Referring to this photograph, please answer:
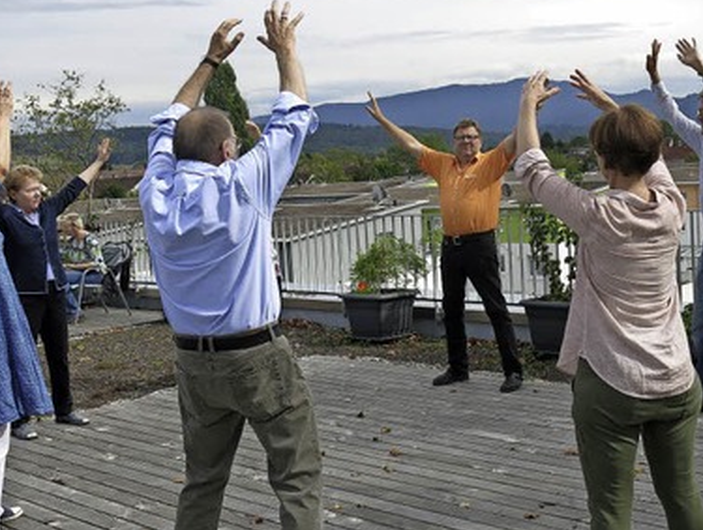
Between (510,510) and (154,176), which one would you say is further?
(510,510)

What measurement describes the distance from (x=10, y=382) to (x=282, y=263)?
7309 millimetres

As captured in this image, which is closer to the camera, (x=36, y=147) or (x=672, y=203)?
(x=672, y=203)

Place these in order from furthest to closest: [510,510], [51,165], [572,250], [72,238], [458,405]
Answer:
[51,165], [72,238], [572,250], [458,405], [510,510]

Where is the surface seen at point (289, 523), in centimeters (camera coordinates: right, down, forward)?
(-19, 82, 323)

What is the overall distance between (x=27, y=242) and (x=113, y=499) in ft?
6.51

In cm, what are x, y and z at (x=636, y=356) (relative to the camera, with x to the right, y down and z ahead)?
(88, 28, 308)

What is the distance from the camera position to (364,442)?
6.08 m

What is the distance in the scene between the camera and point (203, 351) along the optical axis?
3.26m

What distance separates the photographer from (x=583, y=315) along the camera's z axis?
10.6ft

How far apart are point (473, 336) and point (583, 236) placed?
6.33 m

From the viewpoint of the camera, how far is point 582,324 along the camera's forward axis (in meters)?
3.23

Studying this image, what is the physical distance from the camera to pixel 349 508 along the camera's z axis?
4.90m

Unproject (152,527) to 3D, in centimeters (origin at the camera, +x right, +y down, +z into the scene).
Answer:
(-93, 123, 486)

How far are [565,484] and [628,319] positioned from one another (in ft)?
6.96

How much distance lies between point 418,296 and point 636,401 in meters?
7.02

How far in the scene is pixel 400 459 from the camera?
223 inches

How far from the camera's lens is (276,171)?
324cm

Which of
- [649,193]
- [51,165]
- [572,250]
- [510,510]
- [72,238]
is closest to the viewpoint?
[649,193]

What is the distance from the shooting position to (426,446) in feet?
19.3

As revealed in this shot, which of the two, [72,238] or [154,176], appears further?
[72,238]

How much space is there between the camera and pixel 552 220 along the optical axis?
8.71 metres

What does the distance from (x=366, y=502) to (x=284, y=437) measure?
184cm
